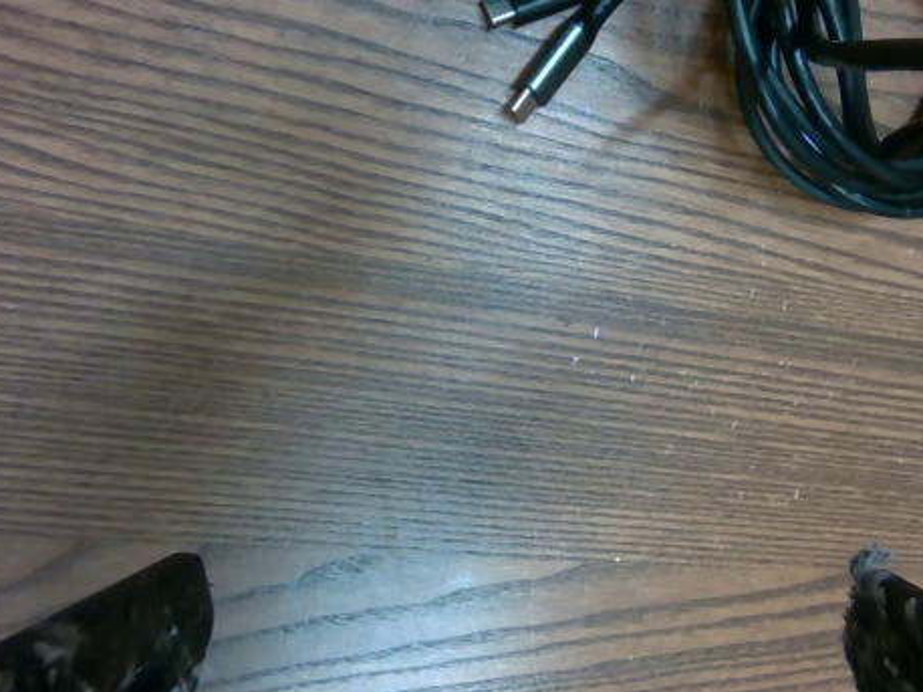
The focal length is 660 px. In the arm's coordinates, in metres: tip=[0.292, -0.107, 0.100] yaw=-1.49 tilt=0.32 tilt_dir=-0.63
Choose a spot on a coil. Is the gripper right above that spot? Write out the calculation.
Coil: pixel (919, 122)
Going straight down, the gripper lands at: (459, 399)
Error right in the image ≈ 0.134 m
Error up in the image ≈ 0.083 m
Image right, in the arm's axes = (cos(yaw), sin(yaw)) = (cos(-1.49), sin(-1.49)) = (0.081, -0.997)
Image up, in the arm's axes = (-sin(yaw), cos(yaw)) = (0.997, 0.081)
Move = error right × image right + error up × image up = 0.134 × (0.081, -0.997) + 0.083 × (0.997, 0.081) = (0.094, -0.127) m
Goal = tip + move = (0.292, -0.107) + (0.094, -0.127) = (0.386, -0.234) m
Length of the move = √(0.094² + (-0.127)²) = 0.158 m
Lined up (within 0.02 m)? 0.158 ≥ 0.02, so no
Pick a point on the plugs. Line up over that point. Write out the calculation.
Plugs: pixel (547, 73)
Going straight down, the gripper lands at: (459, 399)
Error right in the image ≈ 0.024 m
Error up in the image ≈ 0.092 m
Image right, in the arm's axes = (cos(yaw), sin(yaw)) = (cos(-1.49), sin(-1.49)) = (0.081, -0.997)
Image up, in the arm's axes = (-sin(yaw), cos(yaw)) = (0.997, 0.081)
Move = error right × image right + error up × image up = 0.024 × (0.081, -0.997) + 0.092 × (0.997, 0.081) = (0.094, -0.016) m
Goal = tip + move = (0.292, -0.107) + (0.094, -0.016) = (0.386, -0.123) m
Length of the move = √(0.094² + (-0.016)²) = 0.095 m
Lined up before moving (within 0.02 m)? 0.095 ≥ 0.02, so no
